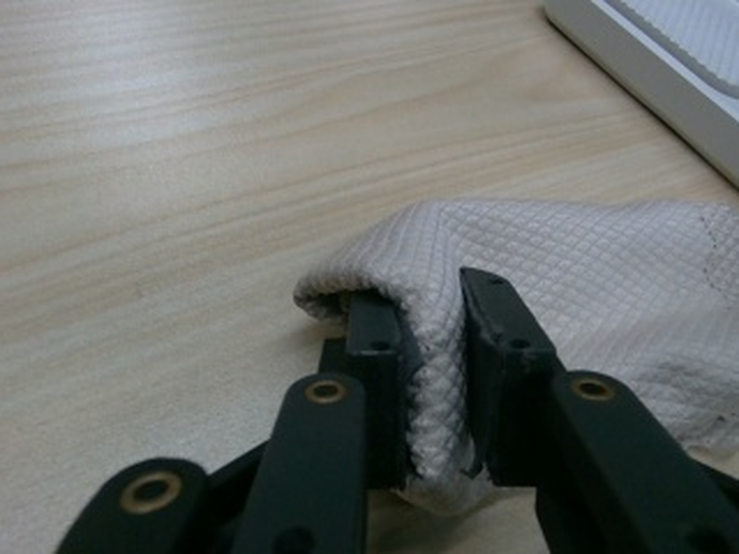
Of the two, point [65, 525] and the cloth near [594, 303], which one is farther back?
=> the cloth near [594, 303]
what is distance of point [197, 285] to the camera
=> about 120 millimetres
depth of point [680, 162] relative to point [548, 266], how much more
=> about 61 millimetres
Which of these two is further from the camera: point [336, 65], point [264, 298]?
=> point [336, 65]
From this vantage point, how far off is point [77, 289]?
=> about 115 millimetres
